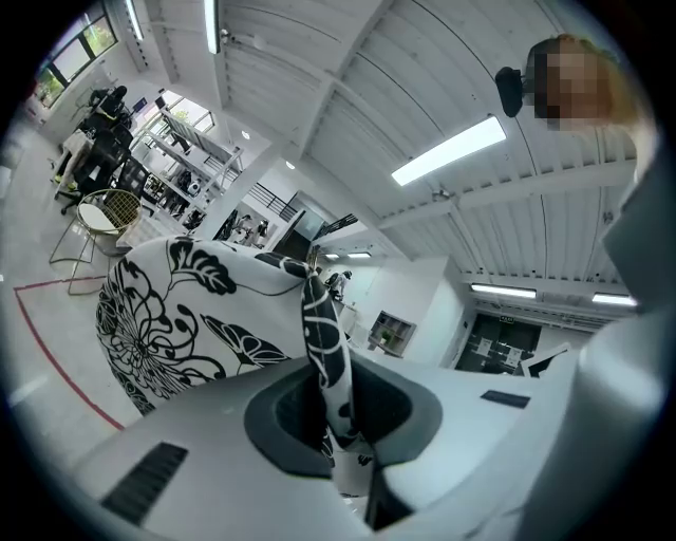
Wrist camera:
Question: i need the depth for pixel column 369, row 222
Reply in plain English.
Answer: 2.98 m or so.

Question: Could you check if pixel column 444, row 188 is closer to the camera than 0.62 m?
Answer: No

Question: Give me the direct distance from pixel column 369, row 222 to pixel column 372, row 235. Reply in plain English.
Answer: About 0.70 m apart.

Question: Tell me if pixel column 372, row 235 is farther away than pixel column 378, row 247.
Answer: No

